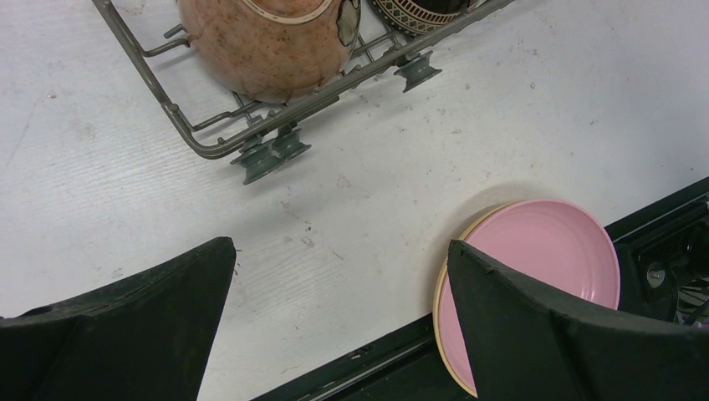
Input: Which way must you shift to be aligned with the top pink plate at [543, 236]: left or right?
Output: right
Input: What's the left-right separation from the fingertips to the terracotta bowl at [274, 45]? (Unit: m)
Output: 0.045 m left
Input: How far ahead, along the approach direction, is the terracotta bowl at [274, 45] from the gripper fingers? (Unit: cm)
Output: 13.5 cm
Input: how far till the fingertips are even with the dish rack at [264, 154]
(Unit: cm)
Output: 7.1 cm
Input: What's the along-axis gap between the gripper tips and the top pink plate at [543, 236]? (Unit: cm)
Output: 12.4 cm
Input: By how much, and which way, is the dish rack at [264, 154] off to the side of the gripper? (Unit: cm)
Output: 4.6 cm left
